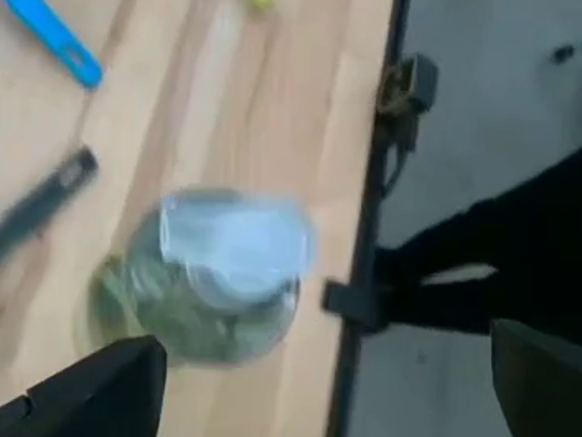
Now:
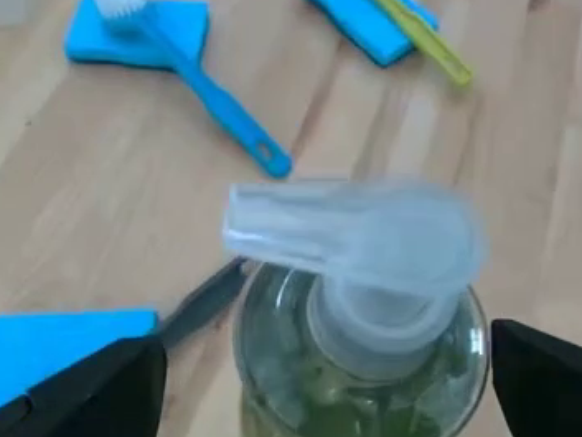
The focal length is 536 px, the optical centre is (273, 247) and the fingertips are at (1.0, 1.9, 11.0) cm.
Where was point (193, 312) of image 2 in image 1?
[17, 227]
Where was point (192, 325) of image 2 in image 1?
[17, 238]
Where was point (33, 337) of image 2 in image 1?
out of view
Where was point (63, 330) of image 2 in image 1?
out of view
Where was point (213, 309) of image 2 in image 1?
[35, 221]
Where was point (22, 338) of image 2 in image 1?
out of view
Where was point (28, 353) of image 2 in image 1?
out of view
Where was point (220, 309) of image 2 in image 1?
[41, 220]
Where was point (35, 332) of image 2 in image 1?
out of view
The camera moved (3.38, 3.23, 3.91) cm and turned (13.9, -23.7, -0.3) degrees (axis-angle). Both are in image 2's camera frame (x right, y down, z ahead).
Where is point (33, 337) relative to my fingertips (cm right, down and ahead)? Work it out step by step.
In image 1: out of view, so can't triangulate
Depth by eye ≈ 31.1 cm
Right of the camera = (x - centre x) × depth / focal length = (33 - 273) × 31.1 / 536 = -13.9 cm
Down from the camera = (y - centre y) × depth / focal length = (337 - 247) × 31.1 / 536 = 5.2 cm
Offset = (right, down, depth) - fingertips = (-13.9, 5.2, 31.1) - (1.0, 1.9, 11.0) = (-14.9, 3.3, 20.1) cm
Between the fingers? no
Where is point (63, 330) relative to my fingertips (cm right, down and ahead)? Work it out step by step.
In image 1: out of view, so can't triangulate
Depth by eye ≈ 31.3 cm
Right of the camera = (x - centre x) × depth / focal length = (63 - 273) × 31.3 / 536 = -12.3 cm
Down from the camera = (y - centre y) × depth / focal length = (330 - 247) × 31.3 / 536 = 4.8 cm
Offset = (right, down, depth) - fingertips = (-12.3, 4.8, 31.3) - (1.0, 1.9, 11.0) = (-13.3, 2.9, 20.3) cm
Between the fingers? no
